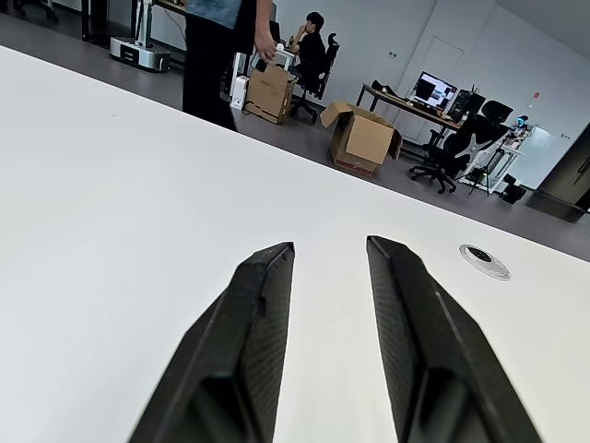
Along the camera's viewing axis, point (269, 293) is 70mm out.
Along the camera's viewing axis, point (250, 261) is 77mm out.
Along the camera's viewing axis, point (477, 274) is 345mm out.
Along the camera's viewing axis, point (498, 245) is 445mm out.
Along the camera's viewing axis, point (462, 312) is 62mm out.
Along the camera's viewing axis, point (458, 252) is 379mm out.
